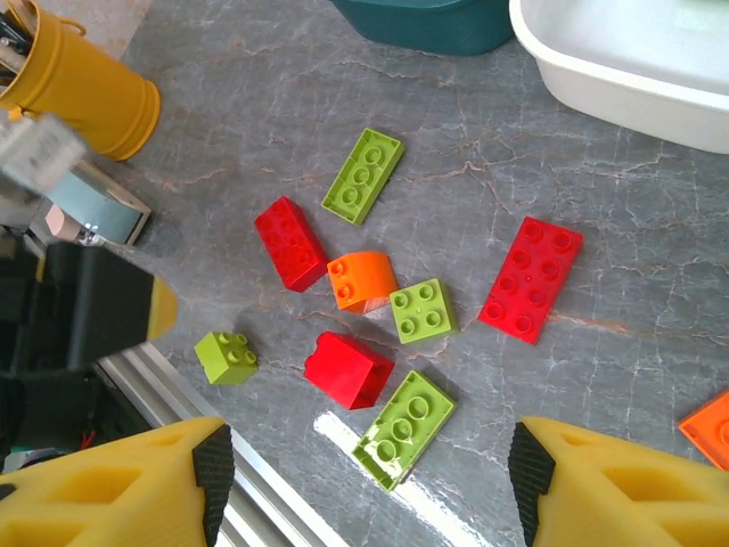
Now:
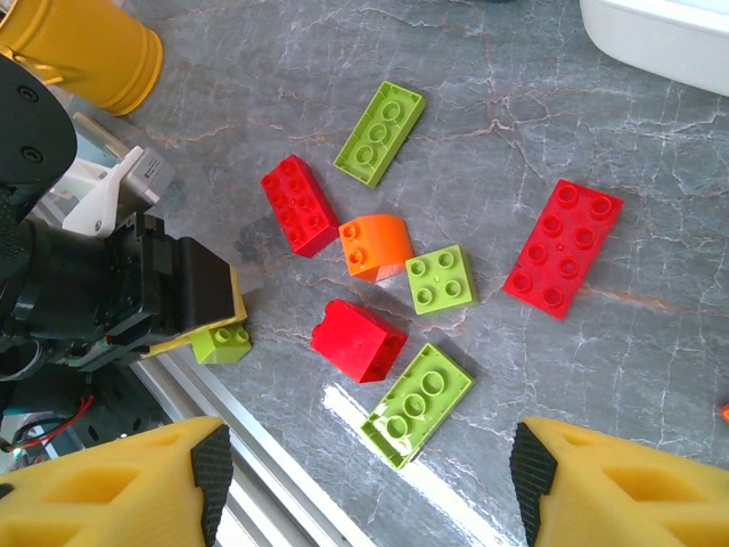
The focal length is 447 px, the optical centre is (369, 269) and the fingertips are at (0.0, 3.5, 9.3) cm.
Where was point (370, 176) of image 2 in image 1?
[356, 215]
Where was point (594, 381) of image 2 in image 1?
[565, 400]
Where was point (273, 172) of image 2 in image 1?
[266, 213]
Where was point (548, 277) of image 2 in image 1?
[518, 306]
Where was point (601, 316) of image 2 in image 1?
[570, 340]
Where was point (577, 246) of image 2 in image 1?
[543, 277]
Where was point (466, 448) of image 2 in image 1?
[451, 468]
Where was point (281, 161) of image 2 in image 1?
[273, 202]
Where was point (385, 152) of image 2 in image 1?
[369, 192]
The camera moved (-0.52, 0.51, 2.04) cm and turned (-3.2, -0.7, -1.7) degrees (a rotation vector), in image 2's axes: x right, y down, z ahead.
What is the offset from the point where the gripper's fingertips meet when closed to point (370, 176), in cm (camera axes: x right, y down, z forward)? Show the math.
In image 1: (356, 215)
Lens distortion: small, but there's too little parallax to triangulate reliably
Depth by eye ≈ 27.8 cm
Right of the camera = (x - centre x) * depth / focal length = (370 - 369) * 27.8 / 447 = 0.1 cm
Down from the camera = (y - centre y) * depth / focal length = (176 - 269) * 27.8 / 447 = -5.8 cm
Offset = (right, down, depth) - fingertips = (0.1, -5.8, 27.8) - (0.0, 3.5, 9.3) = (0.1, -9.3, 18.5) cm
Is that point where the fingertips would close? no
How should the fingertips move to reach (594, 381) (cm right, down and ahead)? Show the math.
In image 1: (565, 400)
Lens distortion: small
With the camera's turn undone = (565, 400) rotated by (3.2, 0.7, 1.7) degrees = (565, 380)
Disparity in x = 565 - 594 = -29 px
Pixels from centre = 565 - 369 = 196 px
Depth = (focal length * move right - pixels from centre * move ahead) / disparity = (447 * (-0.52) - 196 * 2.04) / (-29) = (-232.44 - 399.84) / (-29) = -632.28 / (-29) = 21.8 cm
Right of the camera = (x - centre x) * depth / focal length = (594 - 369) * 21.8 / 447 = 11.0 cm
Down from the camera = (y - centre y) * depth / focal length = (381 - 269) * 21.8 / 447 = 5.5 cm
Offset = (right, down, depth) - fingertips = (11.0, 5.5, 21.8) - (0.0, 3.5, 9.3) = (11.0, 2.0, 12.5) cm
Is that point where the fingertips would close? no
